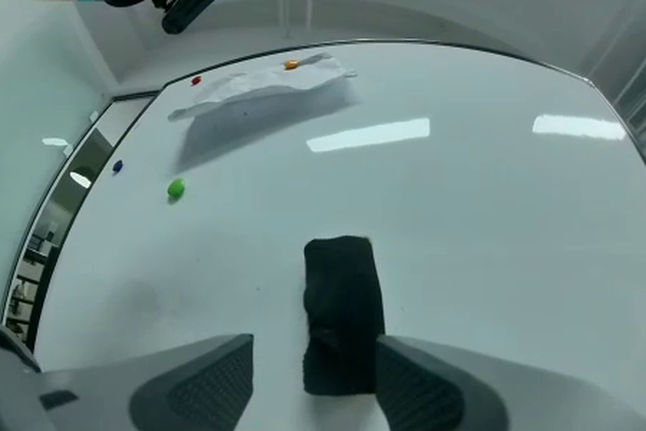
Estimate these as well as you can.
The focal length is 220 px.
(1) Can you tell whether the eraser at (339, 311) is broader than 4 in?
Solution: No.
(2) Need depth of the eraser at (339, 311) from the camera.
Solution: 5.4 in.
